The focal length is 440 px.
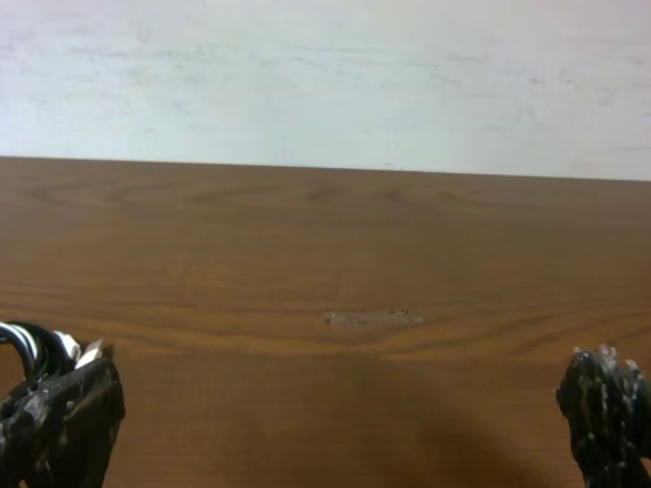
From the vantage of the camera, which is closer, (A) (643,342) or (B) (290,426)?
(B) (290,426)

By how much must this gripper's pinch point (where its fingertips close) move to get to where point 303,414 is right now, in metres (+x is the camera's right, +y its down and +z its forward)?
(-0.015, 0.075, 0.187)

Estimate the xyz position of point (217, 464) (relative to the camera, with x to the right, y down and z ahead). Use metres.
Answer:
(-0.061, 0.126, 0.252)

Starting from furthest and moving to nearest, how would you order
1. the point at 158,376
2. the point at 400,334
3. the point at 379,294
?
the point at 379,294 → the point at 400,334 → the point at 158,376

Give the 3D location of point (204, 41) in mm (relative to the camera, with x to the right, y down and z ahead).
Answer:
(-147, -246, 531)

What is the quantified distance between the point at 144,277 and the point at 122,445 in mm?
167

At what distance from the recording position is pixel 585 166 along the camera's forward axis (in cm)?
61.4

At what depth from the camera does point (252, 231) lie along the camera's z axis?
18.38 inches

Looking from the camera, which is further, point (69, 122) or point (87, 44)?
point (69, 122)

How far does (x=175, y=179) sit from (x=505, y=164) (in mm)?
448

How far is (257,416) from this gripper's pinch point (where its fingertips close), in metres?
0.204

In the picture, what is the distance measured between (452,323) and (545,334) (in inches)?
2.95

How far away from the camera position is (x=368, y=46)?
21.01 inches

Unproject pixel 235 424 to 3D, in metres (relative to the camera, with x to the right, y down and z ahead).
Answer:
(-0.056, 0.113, 0.274)

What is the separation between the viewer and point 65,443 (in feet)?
0.254

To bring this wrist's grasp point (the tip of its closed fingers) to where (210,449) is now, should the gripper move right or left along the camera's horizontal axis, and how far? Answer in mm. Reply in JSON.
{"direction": "left", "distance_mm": 69}

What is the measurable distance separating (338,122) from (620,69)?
1.193 feet

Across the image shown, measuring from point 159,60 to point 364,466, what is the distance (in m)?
0.512

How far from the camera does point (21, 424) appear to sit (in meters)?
0.068

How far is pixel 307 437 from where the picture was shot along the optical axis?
0.268 metres

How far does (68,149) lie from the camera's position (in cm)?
60.4

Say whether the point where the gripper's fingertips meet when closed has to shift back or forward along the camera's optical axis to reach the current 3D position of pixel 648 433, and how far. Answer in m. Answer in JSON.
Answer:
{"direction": "back", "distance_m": 0.026}

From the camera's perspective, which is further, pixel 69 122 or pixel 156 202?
pixel 69 122

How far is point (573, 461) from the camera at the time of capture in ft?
0.851

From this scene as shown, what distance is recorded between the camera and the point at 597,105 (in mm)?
569

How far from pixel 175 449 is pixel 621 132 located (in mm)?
652

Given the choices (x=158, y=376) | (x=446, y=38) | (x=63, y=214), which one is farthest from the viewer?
(x=446, y=38)
